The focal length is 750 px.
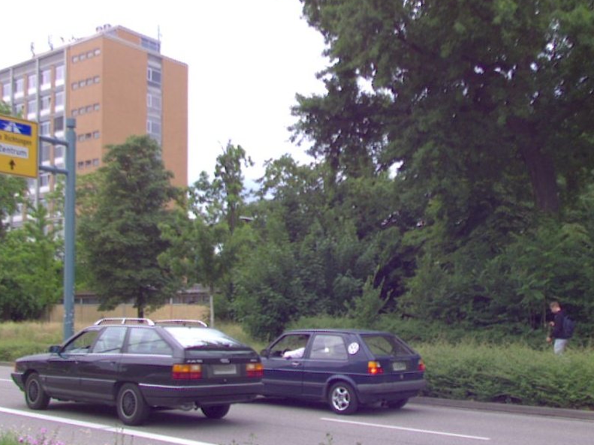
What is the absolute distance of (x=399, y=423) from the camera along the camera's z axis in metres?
11.0

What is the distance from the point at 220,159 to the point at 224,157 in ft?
1.19

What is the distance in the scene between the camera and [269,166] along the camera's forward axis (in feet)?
136

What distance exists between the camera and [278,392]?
9561 millimetres

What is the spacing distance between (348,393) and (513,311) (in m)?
10.1

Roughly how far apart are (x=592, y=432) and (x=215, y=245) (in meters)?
11.1

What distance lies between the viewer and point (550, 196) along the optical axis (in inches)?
909

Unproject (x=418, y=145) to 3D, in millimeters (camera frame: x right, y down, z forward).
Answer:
(3557, -2182, 22069)

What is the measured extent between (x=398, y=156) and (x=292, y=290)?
400 inches

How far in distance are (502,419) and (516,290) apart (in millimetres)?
8113

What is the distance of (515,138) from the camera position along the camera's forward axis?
918 inches

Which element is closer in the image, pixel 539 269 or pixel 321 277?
pixel 539 269

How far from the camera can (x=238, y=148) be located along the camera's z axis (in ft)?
150

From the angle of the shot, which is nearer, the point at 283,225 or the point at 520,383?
the point at 520,383

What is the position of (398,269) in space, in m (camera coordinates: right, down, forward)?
(5.61, 2.49, 41.10)

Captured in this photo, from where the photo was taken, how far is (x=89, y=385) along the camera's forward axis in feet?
34.9

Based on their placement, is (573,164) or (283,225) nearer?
(573,164)

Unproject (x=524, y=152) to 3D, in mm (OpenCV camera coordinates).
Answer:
(7068, -2097, 23315)

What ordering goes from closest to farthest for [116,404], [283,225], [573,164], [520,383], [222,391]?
1. [222,391]
2. [116,404]
3. [520,383]
4. [573,164]
5. [283,225]

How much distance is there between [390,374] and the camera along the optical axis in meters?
11.2

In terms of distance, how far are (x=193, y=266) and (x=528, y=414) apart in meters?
10.2

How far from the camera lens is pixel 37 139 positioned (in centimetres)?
2370

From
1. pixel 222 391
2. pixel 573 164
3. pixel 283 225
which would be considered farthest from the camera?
pixel 283 225
